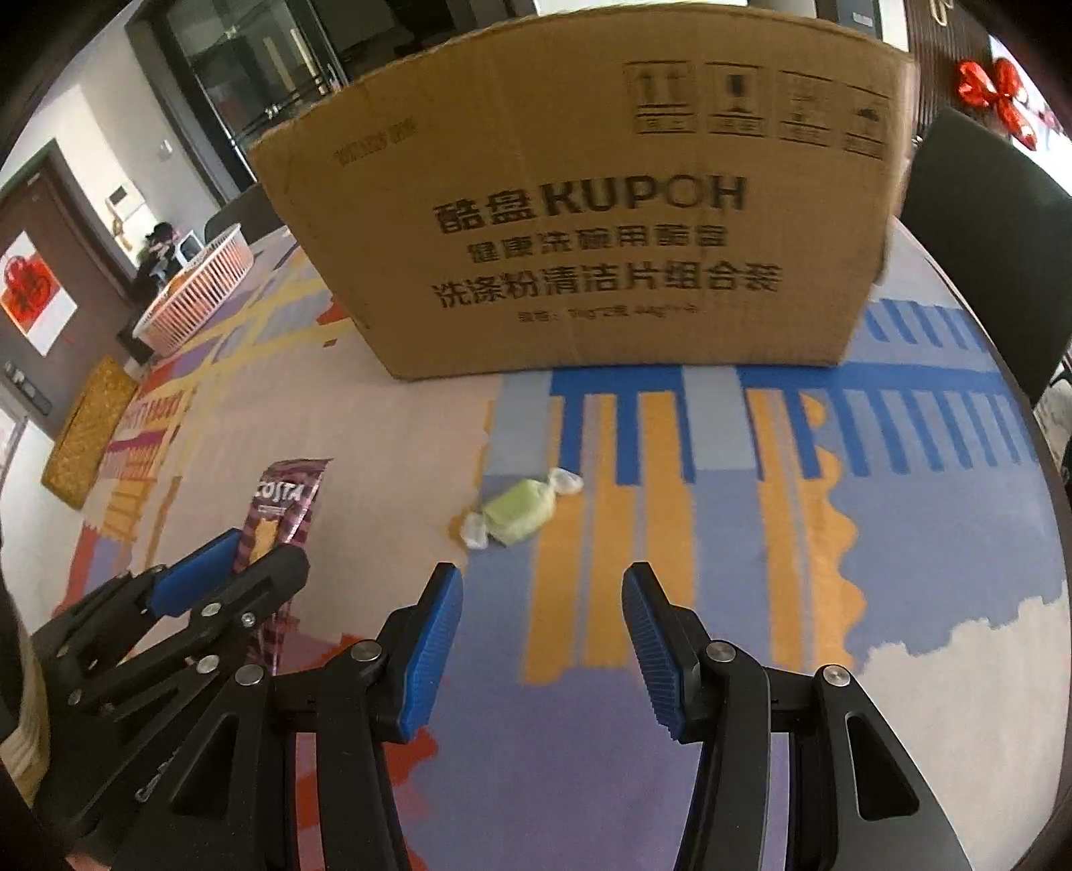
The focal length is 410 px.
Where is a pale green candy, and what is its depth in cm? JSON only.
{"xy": [522, 509], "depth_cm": 15.2}
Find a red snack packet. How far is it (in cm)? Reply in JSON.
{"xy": [281, 509], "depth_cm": 14.3}
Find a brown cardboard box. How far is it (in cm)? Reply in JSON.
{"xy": [634, 183], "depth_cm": 10.4}
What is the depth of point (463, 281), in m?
0.15
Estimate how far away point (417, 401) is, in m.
0.21
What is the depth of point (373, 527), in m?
0.18
